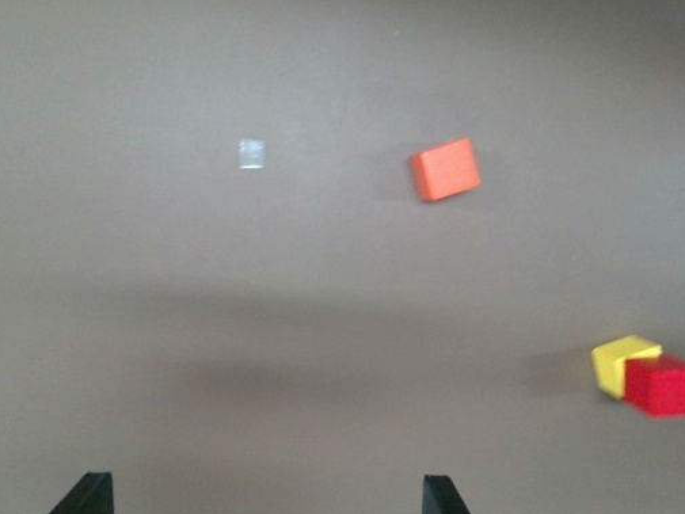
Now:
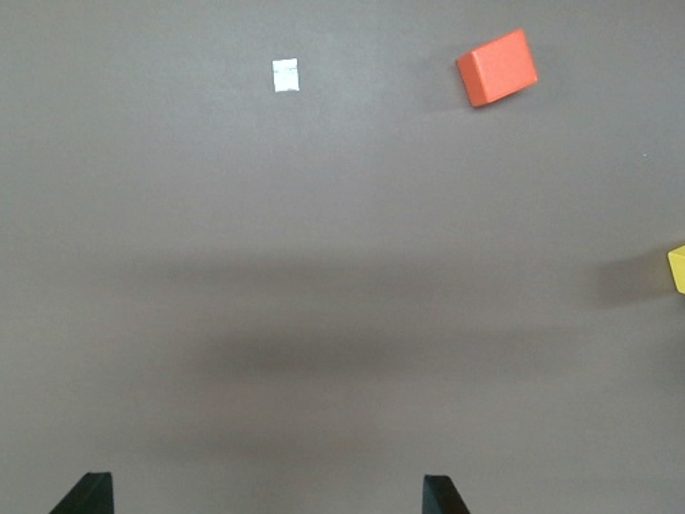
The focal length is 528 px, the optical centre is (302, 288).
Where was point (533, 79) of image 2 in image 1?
[476, 183]
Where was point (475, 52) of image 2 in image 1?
[426, 152]
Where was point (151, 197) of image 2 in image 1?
[112, 251]
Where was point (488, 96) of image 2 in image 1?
[436, 193]
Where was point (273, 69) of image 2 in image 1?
[240, 147]
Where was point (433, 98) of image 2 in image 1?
[386, 188]
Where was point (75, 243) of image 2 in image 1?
[33, 287]
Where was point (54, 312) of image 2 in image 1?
[3, 352]
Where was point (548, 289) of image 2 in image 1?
[481, 374]
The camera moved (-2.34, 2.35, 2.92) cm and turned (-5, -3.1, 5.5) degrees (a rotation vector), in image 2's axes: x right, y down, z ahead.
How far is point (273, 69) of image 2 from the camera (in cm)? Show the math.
Match in image 1: (240, 147)
Lens distortion: small
Without the rotation = (240, 147) rotated by (5, 3.1, -5.5) degrees = (252, 103)
Parallax in y = 103 - 69 = 34 px
Pixels from centre = 103 - 288 = -185 px
Depth = (focal length × move down - pixels from centre × move ahead) / parallax = (528 × 2.35 - (-185) × 2.92) / 34 = (1240.8 - (-540.2)) / 34 = 1781 / 34 = 52.4 cm
